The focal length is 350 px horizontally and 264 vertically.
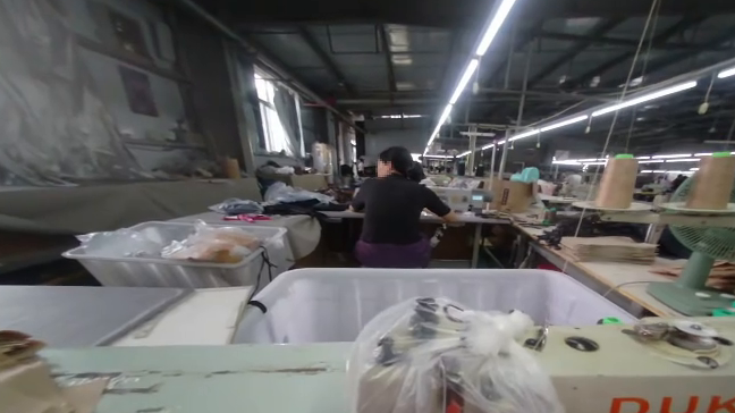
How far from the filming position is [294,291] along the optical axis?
1.19 metres

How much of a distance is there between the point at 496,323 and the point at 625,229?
1529mm

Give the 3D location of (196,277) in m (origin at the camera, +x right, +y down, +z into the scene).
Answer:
(-0.653, 0.379, 1.493)

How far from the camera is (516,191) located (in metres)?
2.69

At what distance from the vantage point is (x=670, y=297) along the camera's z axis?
0.76 m

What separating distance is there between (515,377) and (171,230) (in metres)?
2.13

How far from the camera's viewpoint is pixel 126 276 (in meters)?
1.61

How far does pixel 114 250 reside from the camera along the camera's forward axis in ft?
5.34

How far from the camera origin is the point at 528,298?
1092mm

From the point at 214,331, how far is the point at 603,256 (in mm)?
1252

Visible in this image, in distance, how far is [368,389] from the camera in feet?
0.57

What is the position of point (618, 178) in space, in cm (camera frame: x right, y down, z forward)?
(39.1, -6.6, 51.5)

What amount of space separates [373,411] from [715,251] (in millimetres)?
1098

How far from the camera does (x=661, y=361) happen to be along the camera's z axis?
16.5cm

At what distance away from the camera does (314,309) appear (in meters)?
1.18

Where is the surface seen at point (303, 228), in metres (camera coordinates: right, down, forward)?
(-0.341, 0.173, 2.083)
